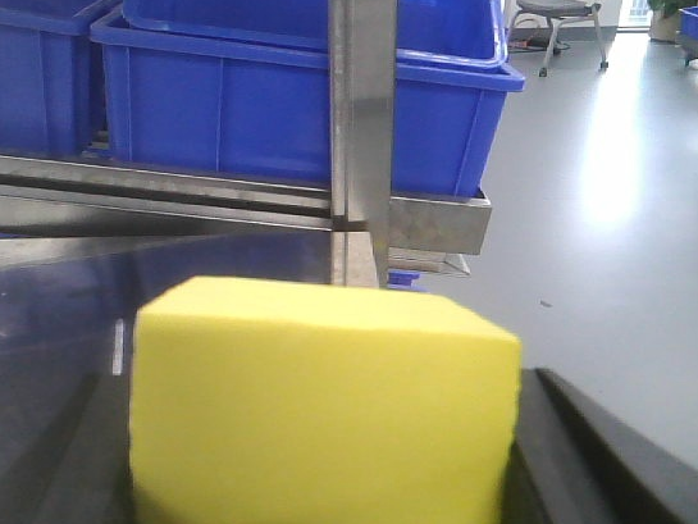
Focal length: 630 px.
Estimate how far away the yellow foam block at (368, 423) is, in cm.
8.7
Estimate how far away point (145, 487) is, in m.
0.09
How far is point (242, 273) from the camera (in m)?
0.61
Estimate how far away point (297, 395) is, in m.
0.08
